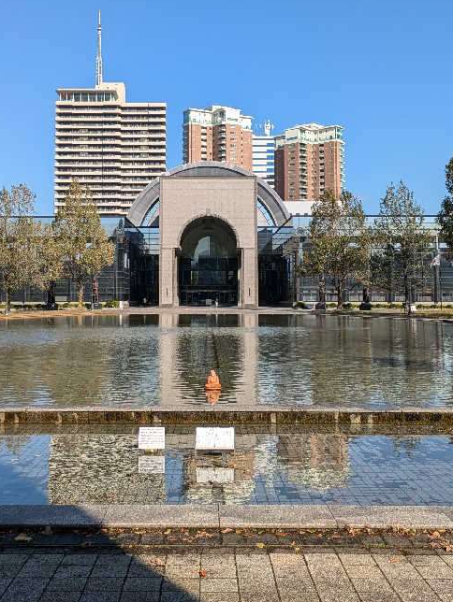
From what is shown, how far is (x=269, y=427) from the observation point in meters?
13.8

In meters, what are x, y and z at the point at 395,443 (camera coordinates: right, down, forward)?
(2.99, 2.50, 12.95)

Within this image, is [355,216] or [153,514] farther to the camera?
[355,216]

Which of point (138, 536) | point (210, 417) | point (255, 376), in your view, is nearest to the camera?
point (138, 536)

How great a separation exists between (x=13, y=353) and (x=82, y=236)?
4322cm

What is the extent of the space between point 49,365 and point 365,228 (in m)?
55.2

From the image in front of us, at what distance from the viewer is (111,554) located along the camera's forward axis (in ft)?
23.4

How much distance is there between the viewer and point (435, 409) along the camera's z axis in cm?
1452

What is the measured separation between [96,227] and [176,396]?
55544 millimetres

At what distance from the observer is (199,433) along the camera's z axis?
1141cm

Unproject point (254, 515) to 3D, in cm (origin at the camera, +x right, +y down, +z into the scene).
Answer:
(30, 232, 800)

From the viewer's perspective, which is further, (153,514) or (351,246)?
(351,246)

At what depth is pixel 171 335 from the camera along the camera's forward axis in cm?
3862

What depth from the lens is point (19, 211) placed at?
203ft

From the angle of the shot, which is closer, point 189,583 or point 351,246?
point 189,583

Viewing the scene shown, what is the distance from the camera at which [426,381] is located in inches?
790

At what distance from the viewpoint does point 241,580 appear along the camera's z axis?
6.52 meters

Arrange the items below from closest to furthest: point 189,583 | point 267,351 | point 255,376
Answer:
point 189,583 < point 255,376 < point 267,351

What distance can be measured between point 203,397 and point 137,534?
28.9 feet

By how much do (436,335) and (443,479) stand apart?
1217 inches

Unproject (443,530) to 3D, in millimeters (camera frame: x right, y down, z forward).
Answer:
(2272, 2392, 7801)

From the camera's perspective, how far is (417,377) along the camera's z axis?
69.0 feet

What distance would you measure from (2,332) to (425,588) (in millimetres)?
36526
